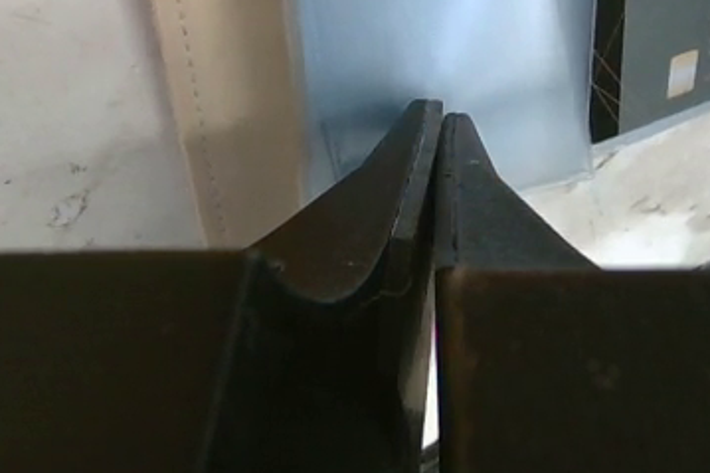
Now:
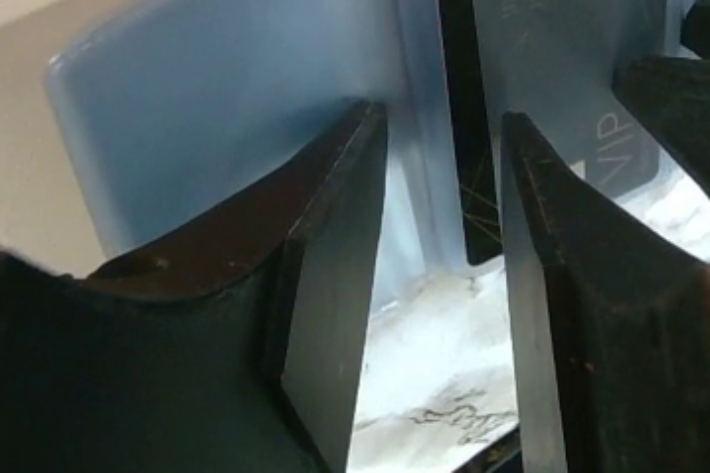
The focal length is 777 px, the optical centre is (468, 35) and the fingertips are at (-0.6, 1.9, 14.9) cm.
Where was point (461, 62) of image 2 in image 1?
out of view
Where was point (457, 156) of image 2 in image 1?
[596, 17]
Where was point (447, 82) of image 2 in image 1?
out of view
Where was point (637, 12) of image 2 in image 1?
out of view
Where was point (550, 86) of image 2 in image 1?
out of view
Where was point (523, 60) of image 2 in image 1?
out of view
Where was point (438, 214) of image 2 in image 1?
[568, 79]
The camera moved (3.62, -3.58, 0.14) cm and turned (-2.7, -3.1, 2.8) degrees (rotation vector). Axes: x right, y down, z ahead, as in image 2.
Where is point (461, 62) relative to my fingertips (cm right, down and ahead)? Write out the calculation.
Same point in image 1: out of view, so can't triangulate
Estimated depth ≈ 14.6 cm
Right of the camera = (x - centre x) × depth / focal length = (461 - 468) × 14.6 / 777 = -0.1 cm
Down from the camera = (y - centre y) × depth / focal length = (62 - 35) × 14.6 / 777 = 0.5 cm
From the fingertips = (right, down, depth) - fingertips = (-0.1, 0.5, 14.6) - (-0.6, 1.9, 14.9) = (0.5, -1.4, -0.3) cm
If I closed now, would that point be between the fingertips? maybe
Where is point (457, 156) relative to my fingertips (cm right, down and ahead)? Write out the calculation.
Same point in image 1: (596, 17)
Lens distortion: small
Without the rotation = (596, 17) rotated by (2.7, 3.1, -2.8) degrees = (638, -27)
Shift in y = -27 - 156 = -183 px
Pixels from centre = -27 - 35 = -62 px
Depth = (focal length × move down - pixels from centre × move ahead) / shift = (777 × (-3.58) - (-62) × 0.14) / (-183) = (-2781.66 - (-8.68)) / (-183) = -2772.98 / (-183) = 15.2 cm
Right of the camera = (x - centre x) × depth / focal length = (457 - 468) × 15.2 / 777 = -0.2 cm
Down from the camera = (y - centre y) × depth / focal length = (156 - 35) × 15.2 / 777 = 2.4 cm
From the fingertips = (right, down, depth) - fingertips = (-0.2, 2.4, 15.2) - (-0.6, 1.9, 14.9) = (0.4, 0.5, 0.3) cm
If I closed now, would that point be between the fingertips? yes
